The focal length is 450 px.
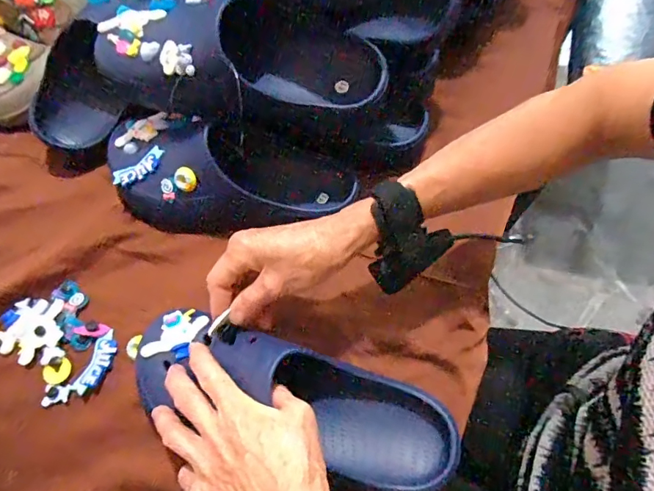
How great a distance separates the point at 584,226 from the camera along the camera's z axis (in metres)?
1.098

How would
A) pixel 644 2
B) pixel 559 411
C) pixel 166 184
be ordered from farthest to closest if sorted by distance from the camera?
pixel 644 2 > pixel 166 184 > pixel 559 411

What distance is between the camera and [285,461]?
11.27 inches

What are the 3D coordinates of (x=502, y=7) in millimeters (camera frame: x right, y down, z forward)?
(235, -318, 593)

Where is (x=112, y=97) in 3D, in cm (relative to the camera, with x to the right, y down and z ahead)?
(-23.7, -16.4, 49.7)

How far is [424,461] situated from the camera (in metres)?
0.352

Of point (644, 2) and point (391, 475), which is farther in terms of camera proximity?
point (644, 2)

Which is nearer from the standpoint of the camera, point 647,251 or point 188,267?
point 188,267

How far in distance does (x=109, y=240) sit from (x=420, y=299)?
34.0 centimetres

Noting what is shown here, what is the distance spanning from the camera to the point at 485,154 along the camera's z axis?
1.109 ft

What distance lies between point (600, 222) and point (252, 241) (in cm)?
104.1

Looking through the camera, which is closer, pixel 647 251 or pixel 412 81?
pixel 412 81

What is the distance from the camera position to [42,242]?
49.2 cm

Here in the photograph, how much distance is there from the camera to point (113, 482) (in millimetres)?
390

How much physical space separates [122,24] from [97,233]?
0.215 metres

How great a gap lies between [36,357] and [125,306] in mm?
90

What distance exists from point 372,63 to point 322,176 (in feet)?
0.414

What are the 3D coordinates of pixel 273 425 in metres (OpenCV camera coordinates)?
(-0.036, 0.122, 0.304)

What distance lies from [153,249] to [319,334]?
20.6cm

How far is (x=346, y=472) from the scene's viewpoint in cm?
35.3

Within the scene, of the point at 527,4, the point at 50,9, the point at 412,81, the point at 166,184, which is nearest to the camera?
the point at 166,184

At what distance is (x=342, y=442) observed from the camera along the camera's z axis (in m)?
0.363

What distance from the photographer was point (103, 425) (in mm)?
414
